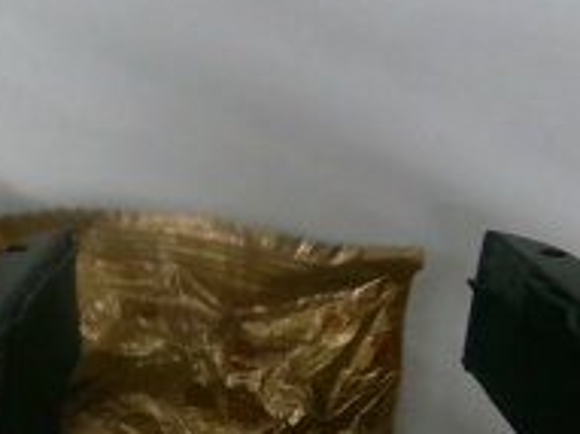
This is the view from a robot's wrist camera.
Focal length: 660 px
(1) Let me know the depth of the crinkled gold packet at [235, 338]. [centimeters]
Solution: approx. 10.4 cm
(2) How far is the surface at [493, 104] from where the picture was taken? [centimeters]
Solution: approx. 14.1 cm
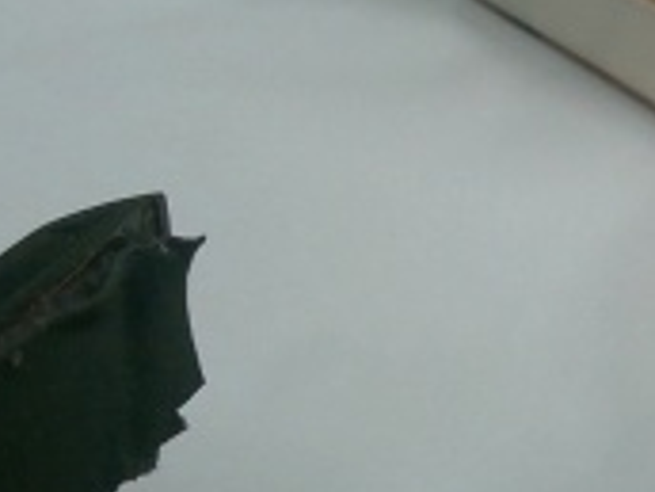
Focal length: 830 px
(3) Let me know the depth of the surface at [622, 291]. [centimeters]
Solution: approx. 29.0 cm
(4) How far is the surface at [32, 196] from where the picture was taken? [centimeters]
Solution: approx. 28.7 cm
